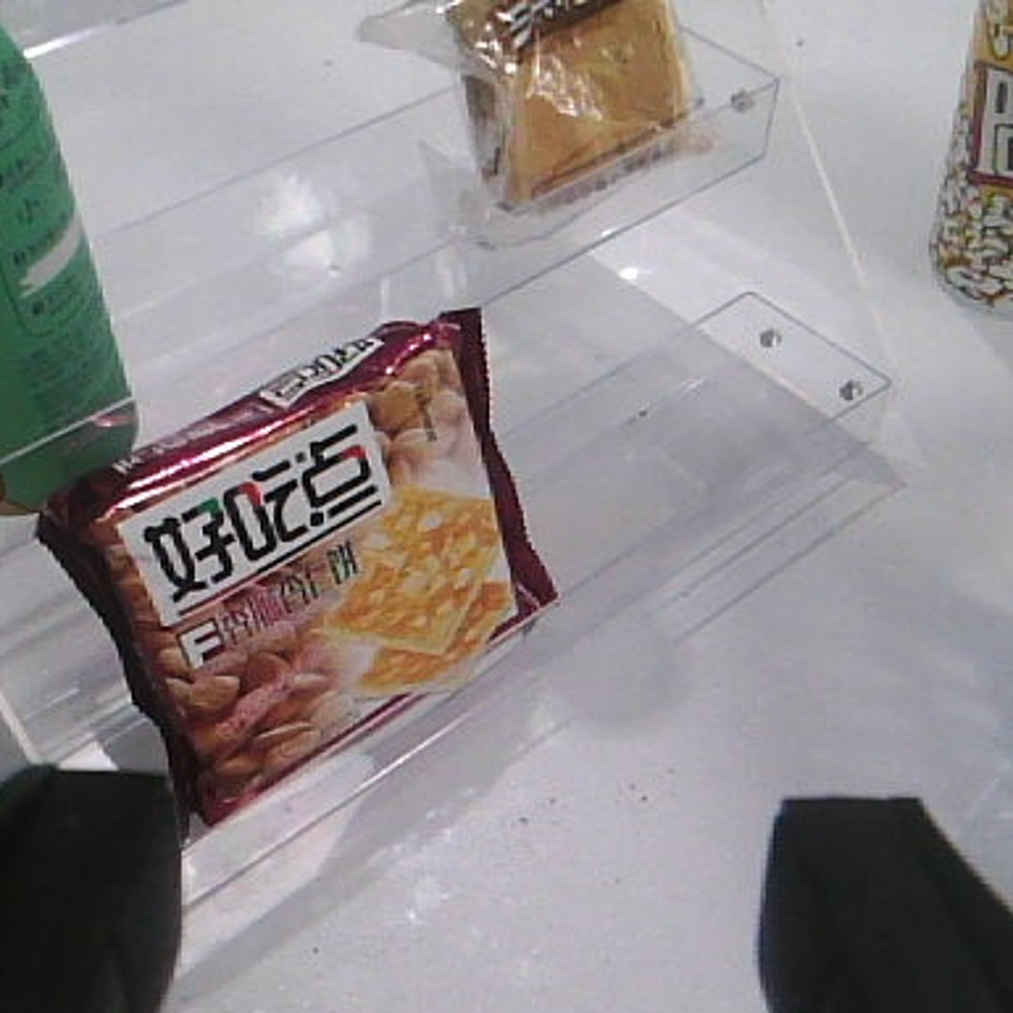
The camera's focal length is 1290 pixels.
The width of the maroon-edged cracker packet is 5.3 inches.
